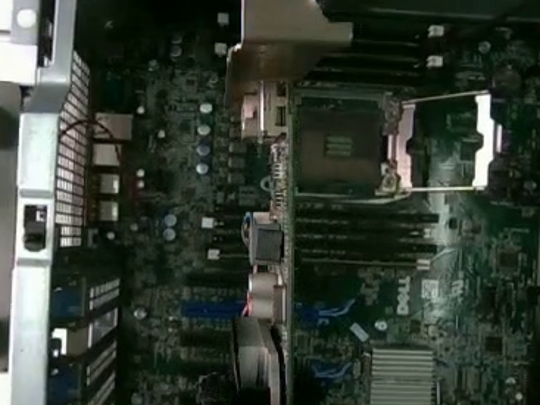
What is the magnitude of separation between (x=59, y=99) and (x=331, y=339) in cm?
24.1

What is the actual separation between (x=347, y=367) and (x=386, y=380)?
0.026 m

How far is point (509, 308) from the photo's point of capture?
405 mm

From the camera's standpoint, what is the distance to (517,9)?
39.5 cm

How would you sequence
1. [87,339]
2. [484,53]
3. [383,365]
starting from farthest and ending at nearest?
[484,53]
[383,365]
[87,339]

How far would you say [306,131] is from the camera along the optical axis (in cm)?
40.0

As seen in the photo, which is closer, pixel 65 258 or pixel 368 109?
pixel 65 258

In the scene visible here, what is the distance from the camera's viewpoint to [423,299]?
1.316ft

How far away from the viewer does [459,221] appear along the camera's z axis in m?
0.406

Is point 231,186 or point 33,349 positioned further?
point 231,186

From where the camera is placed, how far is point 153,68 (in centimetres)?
39.7

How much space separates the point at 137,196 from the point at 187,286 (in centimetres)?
7.0

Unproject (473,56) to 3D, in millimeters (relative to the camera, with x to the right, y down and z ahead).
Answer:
(140, -101, 415)

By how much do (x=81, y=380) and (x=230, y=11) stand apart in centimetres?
25.4

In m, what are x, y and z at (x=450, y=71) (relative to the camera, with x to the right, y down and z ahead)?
(0.124, -0.090, 0.412)

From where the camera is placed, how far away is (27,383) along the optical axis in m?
0.236

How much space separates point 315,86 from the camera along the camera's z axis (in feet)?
1.330

